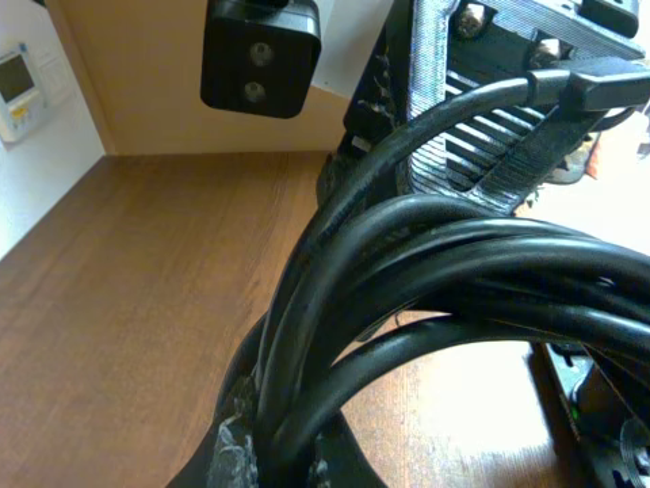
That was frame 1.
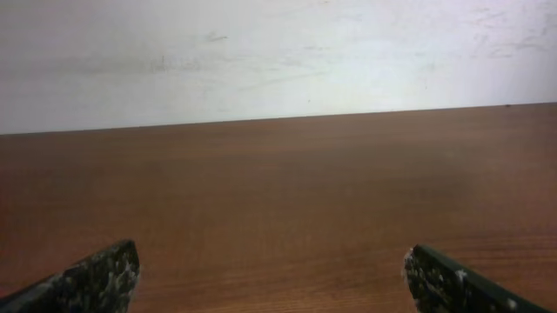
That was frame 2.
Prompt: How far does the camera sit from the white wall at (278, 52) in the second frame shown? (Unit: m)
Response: 0.565

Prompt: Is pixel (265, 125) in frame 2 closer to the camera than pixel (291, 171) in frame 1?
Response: Yes

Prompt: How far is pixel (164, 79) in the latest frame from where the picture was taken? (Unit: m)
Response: 0.570

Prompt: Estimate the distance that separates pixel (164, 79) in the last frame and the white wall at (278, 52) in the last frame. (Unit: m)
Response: 0.238

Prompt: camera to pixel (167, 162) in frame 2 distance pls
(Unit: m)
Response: 0.481

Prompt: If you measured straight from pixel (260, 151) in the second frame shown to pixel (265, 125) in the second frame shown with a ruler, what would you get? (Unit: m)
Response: 0.112

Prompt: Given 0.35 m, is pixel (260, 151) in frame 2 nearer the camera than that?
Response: No

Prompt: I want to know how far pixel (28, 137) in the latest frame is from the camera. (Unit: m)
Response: 0.575

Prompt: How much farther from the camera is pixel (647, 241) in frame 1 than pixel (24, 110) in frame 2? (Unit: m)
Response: 1.456

